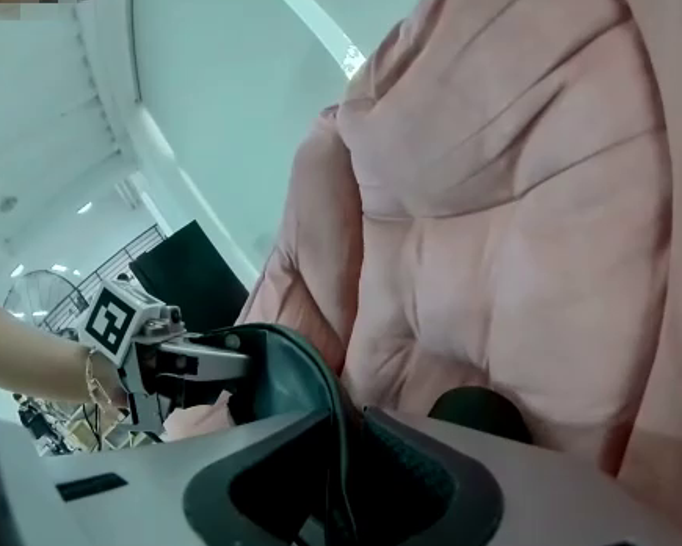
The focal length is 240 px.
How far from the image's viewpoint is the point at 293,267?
1.334 feet

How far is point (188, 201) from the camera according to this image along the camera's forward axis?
169.4 cm

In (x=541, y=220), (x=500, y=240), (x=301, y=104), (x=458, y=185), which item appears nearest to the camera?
(x=541, y=220)

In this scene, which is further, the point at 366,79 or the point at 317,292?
the point at 317,292

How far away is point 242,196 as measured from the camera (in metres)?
1.22

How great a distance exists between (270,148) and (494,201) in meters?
0.83

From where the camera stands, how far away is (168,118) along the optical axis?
1.25 meters

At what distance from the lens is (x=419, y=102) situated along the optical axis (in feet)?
0.57

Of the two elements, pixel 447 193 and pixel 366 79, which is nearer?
pixel 447 193

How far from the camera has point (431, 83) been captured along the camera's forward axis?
0.15 metres

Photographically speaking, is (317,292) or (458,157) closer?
(458,157)

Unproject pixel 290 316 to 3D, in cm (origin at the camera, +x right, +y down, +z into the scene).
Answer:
(-8.2, 7.0, 37.8)

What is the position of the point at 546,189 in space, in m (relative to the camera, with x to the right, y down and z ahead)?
(0.128, -0.055, 0.118)

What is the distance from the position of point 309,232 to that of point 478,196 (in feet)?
0.87

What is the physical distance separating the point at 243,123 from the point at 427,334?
3.177 feet

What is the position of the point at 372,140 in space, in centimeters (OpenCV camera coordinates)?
(3.6, -15.3, 25.6)

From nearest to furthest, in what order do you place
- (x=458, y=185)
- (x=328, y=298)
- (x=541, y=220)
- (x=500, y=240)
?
(x=541, y=220), (x=500, y=240), (x=458, y=185), (x=328, y=298)

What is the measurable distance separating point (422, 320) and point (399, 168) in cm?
16.2

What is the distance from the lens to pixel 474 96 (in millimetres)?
131

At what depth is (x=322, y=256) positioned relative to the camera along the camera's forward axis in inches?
14.80

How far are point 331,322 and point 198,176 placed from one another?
1.69 metres

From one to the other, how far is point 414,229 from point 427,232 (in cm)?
2.2

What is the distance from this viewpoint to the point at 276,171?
867 mm
